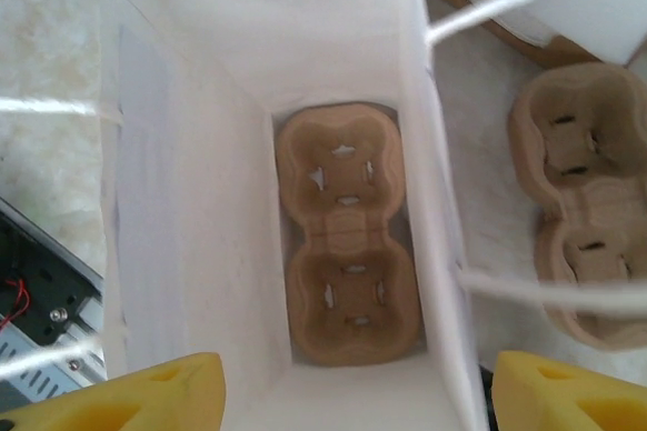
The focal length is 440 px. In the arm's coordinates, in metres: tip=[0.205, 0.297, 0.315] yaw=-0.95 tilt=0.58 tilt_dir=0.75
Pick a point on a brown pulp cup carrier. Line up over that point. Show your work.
Brown pulp cup carrier: at (351, 287)
Going straight down, the gripper lands at: (384, 290)
Error right in the picture ≈ -0.029 m
Error up in the picture ≈ 0.002 m
Picture right, in the arm's axes = (cos(yaw), sin(yaw)) = (cos(-0.95), sin(-0.95)) = (0.582, -0.813)
Picture up, in the arm's axes = (-sin(yaw), cos(yaw)) = (0.813, 0.582)
Move = error right × picture right + error up × picture up = -0.029 × (0.582, -0.813) + 0.002 × (0.813, 0.582) = (-0.015, 0.025) m
Target = tip + move = (0.205, 0.297) + (-0.015, 0.025) = (0.190, 0.322) m
Length of the move = √((-0.015)² + 0.025²) = 0.029 m
Lined up to begin with (within 0.02 m)? 0.029 ≥ 0.02, so no
